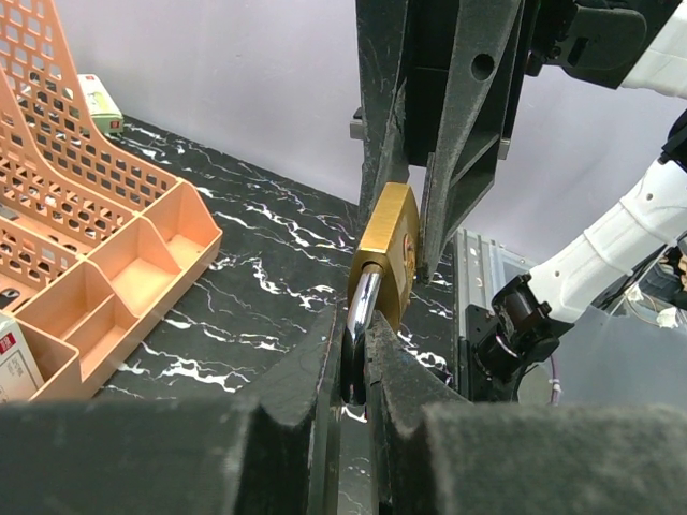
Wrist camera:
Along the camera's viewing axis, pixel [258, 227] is 0.678m out.
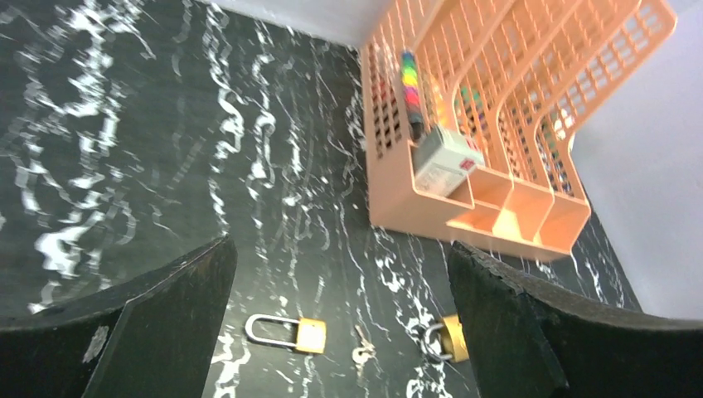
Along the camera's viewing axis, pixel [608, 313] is 0.074m out.
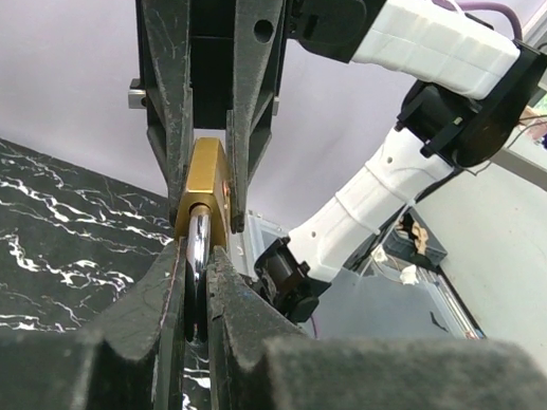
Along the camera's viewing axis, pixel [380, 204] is 0.528m out.
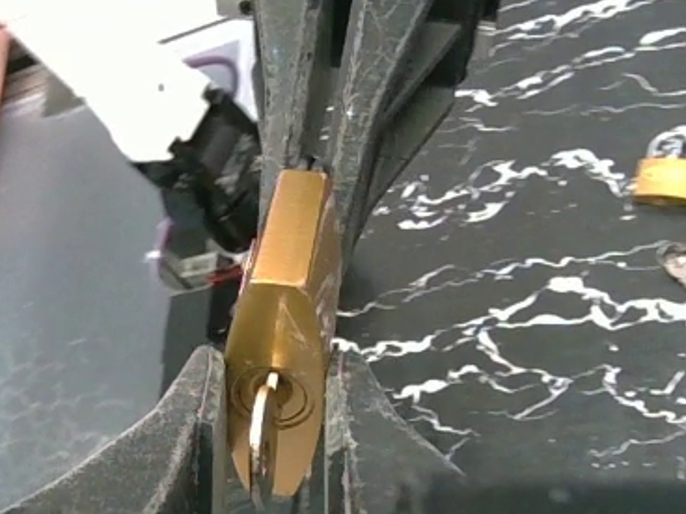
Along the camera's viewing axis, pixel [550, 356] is 0.520m out.
